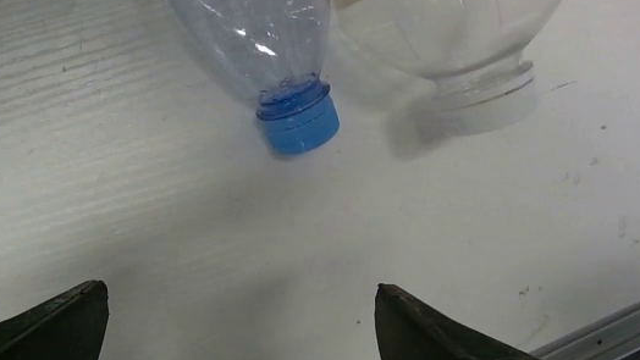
- In the left-right direction, how far is the blue cap from the fingers? (Unit: cm) Answer in JSON. Count right as positive.
- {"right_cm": 2.2}
- How far does the blue-labelled plastic bottle sit from the gripper fingertips? (Unit: cm) Answer in JSON.
- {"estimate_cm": 13.2}
- Quick check: fingertips to the blue cap, along the approach axis, how far? (Unit: cm) Answer in JSON.
- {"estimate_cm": 8.4}
